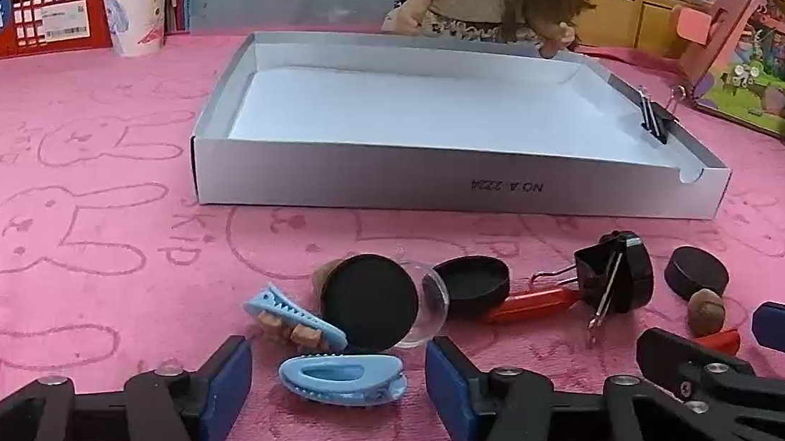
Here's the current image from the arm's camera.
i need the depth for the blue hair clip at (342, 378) about 16.2 cm
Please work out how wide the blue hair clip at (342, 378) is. about 1.7 cm
